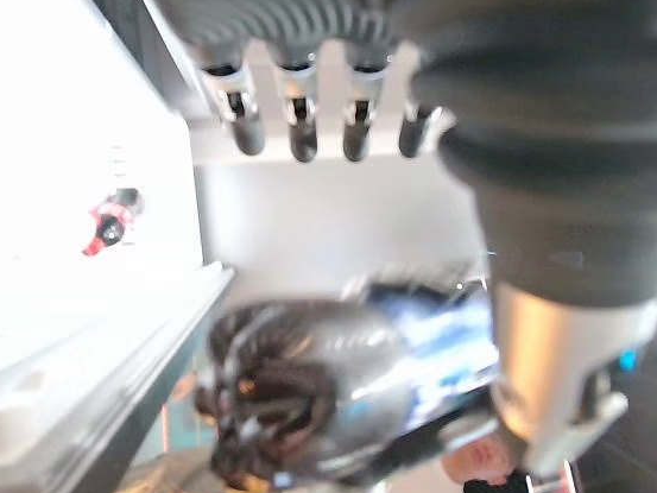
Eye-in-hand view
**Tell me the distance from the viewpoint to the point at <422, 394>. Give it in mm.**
The camera is separated from the point at <422, 394> by 141 millimeters.

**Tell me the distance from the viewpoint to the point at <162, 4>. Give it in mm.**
The camera is separated from the point at <162, 4> by 65 millimeters.

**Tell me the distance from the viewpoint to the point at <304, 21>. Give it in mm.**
The camera is separated from the point at <304, 21> by 65 millimeters.

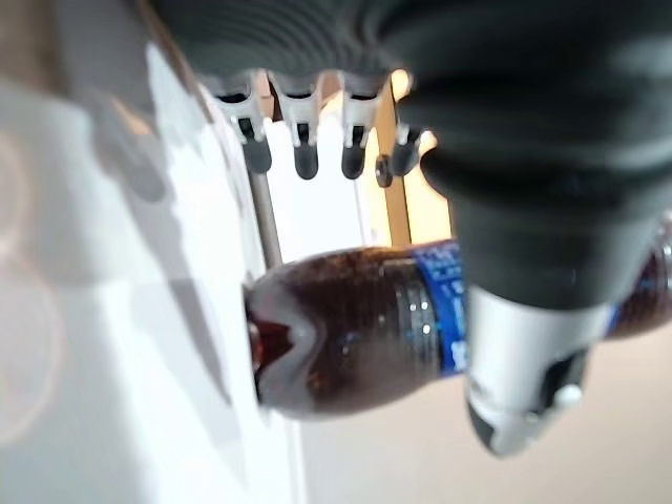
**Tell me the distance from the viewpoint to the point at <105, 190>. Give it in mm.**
The camera is separated from the point at <105, 190> by 43 millimeters.

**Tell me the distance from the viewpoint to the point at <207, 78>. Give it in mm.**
The camera is separated from the point at <207, 78> by 86 millimeters.

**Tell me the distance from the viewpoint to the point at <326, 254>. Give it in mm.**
The camera is separated from the point at <326, 254> by 118 millimeters.

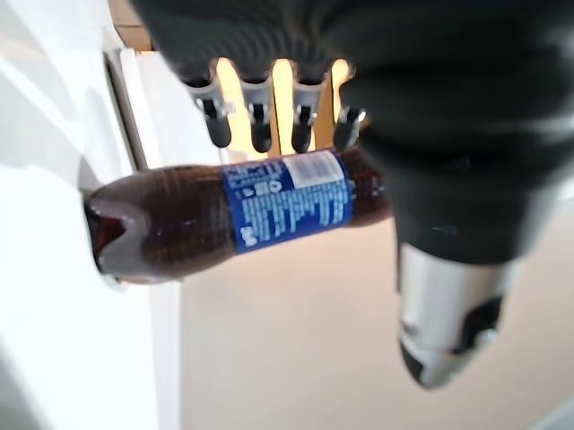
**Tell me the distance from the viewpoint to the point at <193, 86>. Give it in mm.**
The camera is separated from the point at <193, 86> by 119 millimeters.

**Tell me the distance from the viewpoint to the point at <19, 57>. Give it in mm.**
The camera is separated from the point at <19, 57> by 97 millimeters.

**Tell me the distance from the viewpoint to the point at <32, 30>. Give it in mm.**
The camera is separated from the point at <32, 30> by 112 millimeters.

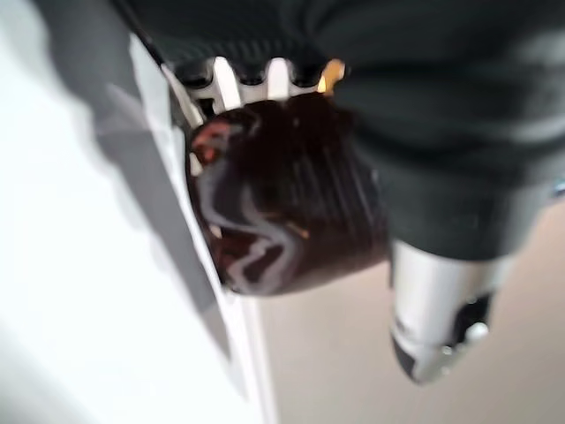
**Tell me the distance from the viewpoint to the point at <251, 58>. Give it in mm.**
The camera is separated from the point at <251, 58> by 73 millimeters.

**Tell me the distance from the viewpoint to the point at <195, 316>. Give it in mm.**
The camera is separated from the point at <195, 316> by 101 millimeters.

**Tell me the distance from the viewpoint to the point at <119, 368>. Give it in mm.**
The camera is separated from the point at <119, 368> by 60 millimeters.

